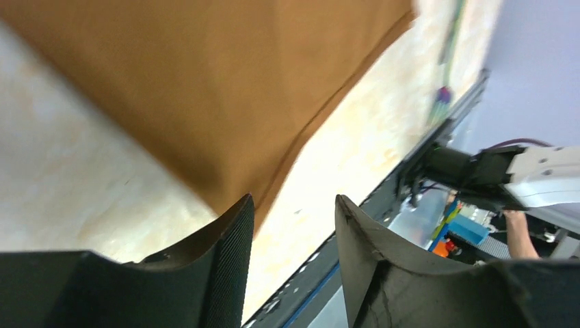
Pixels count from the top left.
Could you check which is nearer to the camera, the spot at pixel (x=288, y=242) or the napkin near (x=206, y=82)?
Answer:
napkin near (x=206, y=82)
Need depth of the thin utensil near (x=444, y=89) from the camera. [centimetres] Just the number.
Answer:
42.5
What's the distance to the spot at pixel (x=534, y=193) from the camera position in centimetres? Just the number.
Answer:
35.5
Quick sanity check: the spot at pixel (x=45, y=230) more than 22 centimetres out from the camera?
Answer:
No
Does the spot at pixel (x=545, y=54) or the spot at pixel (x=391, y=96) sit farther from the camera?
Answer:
spot at pixel (x=545, y=54)
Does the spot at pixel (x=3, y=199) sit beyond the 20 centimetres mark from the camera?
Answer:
No
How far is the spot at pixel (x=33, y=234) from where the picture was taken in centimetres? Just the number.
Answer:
11.4
